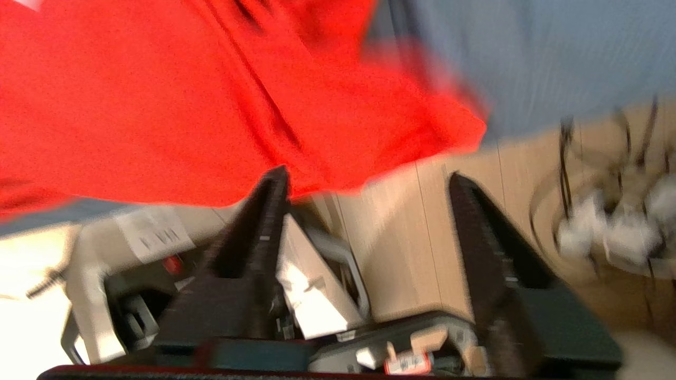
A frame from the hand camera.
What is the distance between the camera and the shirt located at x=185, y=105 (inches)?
7.5 inches
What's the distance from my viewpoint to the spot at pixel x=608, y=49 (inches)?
6.8 inches
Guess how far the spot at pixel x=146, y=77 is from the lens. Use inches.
7.2 inches
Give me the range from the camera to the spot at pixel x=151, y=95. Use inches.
7.3 inches
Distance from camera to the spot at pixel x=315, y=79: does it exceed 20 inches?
no
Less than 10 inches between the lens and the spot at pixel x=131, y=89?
yes
